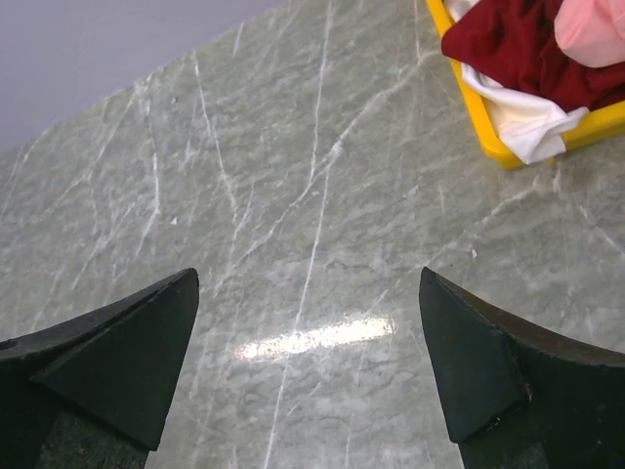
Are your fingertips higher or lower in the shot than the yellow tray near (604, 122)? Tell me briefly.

In the shot, the fingertips appear lower than the yellow tray near (604, 122).

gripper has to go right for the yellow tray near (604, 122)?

yes

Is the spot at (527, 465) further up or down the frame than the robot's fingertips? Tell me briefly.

In the frame, the spot at (527, 465) appears further down.

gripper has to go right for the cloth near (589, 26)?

yes

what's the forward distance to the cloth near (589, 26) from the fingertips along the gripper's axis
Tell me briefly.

Estimated 17.7cm.

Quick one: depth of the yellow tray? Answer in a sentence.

I'd say 26.9cm.

